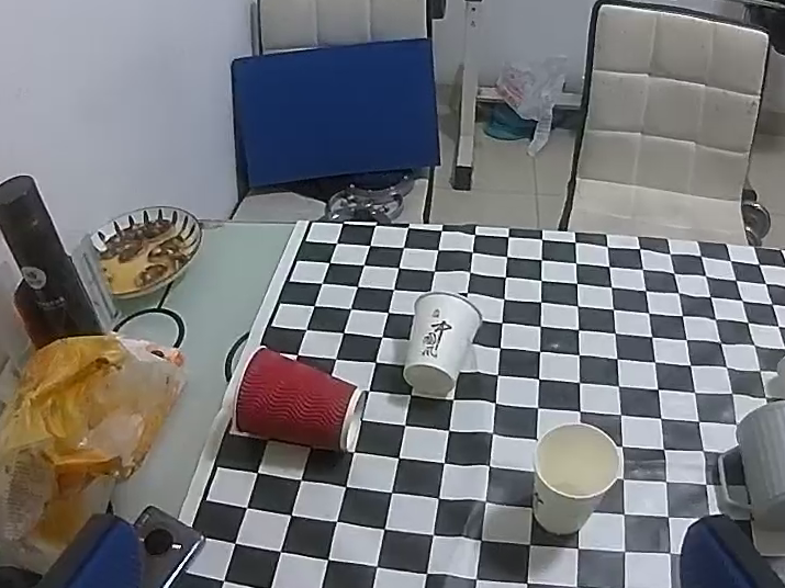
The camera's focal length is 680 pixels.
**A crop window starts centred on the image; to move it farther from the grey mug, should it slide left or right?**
left

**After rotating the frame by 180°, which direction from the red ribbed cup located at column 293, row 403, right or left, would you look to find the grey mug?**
left

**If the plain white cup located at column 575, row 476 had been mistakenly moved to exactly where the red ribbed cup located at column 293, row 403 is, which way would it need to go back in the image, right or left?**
right

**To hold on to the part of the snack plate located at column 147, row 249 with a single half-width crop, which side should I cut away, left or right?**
right

